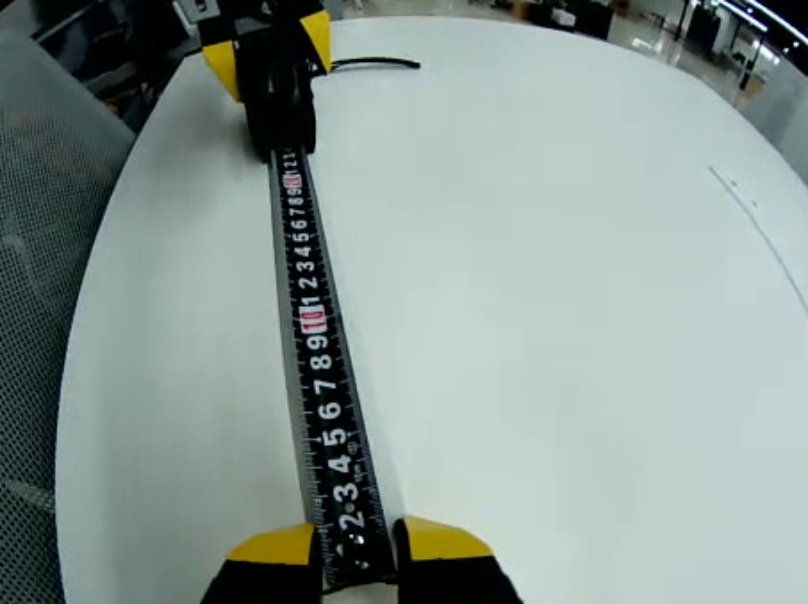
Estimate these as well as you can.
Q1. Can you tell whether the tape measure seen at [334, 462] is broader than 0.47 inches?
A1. Yes.

